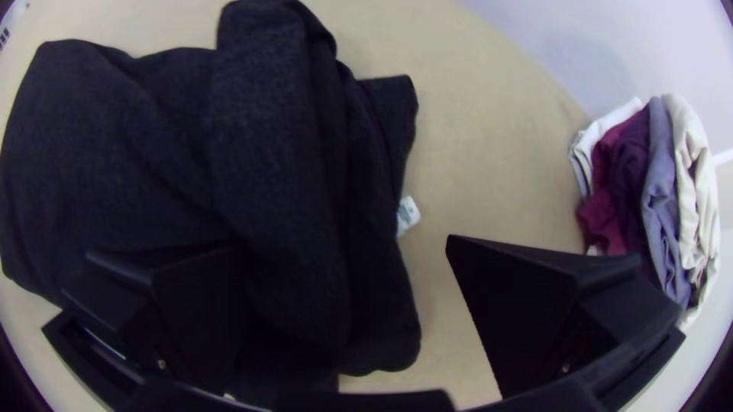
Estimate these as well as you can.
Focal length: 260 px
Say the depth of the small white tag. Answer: approx. 142 mm
